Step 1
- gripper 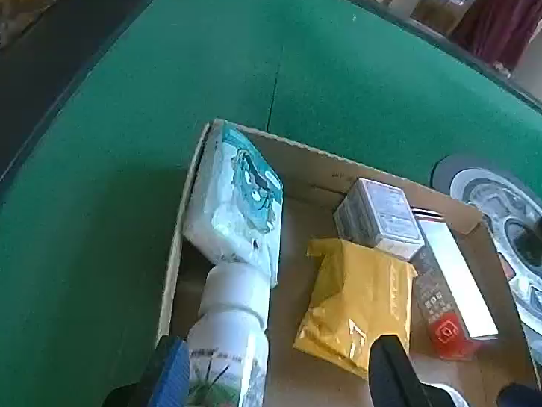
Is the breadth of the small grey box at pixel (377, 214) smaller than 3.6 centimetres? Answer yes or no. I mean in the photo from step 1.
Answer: no
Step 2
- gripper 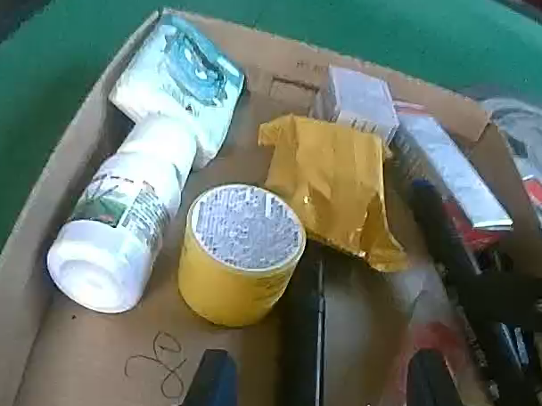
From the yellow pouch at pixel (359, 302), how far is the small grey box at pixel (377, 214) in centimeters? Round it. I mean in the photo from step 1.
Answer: 6
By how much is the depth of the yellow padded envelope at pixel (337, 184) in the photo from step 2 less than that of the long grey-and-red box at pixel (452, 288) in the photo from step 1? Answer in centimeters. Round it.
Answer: 3
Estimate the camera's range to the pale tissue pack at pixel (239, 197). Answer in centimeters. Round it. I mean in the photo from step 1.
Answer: 21
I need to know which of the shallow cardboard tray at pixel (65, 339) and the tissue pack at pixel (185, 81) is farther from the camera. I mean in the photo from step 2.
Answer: tissue pack
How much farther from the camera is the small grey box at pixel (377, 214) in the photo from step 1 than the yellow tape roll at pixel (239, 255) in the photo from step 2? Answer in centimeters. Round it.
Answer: 8
